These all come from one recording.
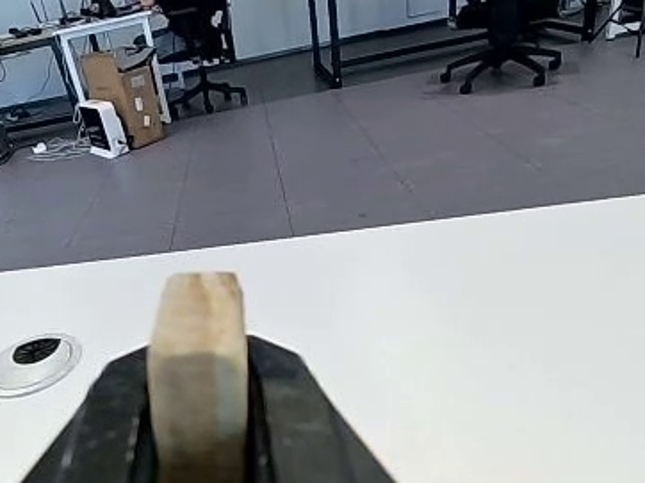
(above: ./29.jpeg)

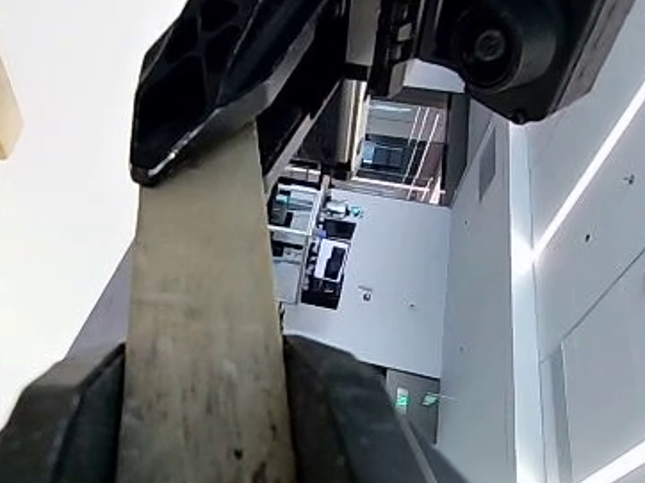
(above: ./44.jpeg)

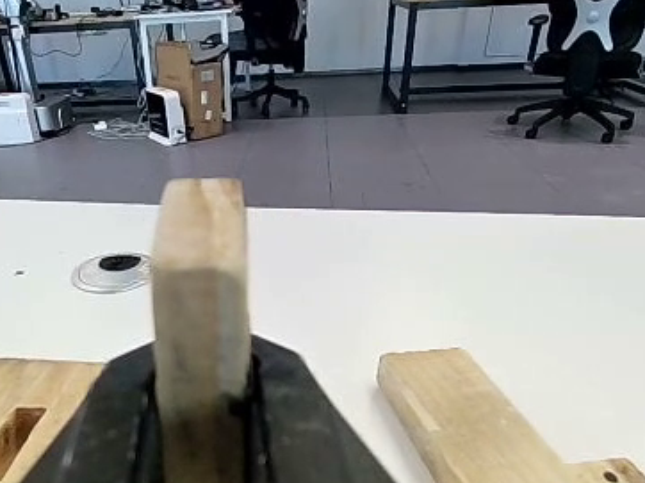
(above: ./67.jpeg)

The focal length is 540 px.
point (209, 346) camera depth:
2.7 inches
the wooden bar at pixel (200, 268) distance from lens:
2.6 inches
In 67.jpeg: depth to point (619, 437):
9.0 inches
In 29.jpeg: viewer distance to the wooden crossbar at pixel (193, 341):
2.6 inches
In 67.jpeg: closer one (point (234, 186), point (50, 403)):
Point (234, 186)
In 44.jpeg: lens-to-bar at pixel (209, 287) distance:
3.9 inches
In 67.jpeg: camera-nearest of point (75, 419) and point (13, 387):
Point (75, 419)
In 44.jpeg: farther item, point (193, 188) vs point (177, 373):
Point (193, 188)
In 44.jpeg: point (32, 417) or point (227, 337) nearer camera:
Point (32, 417)
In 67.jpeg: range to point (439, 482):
7.5 inches
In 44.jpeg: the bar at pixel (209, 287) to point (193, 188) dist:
0.9 inches
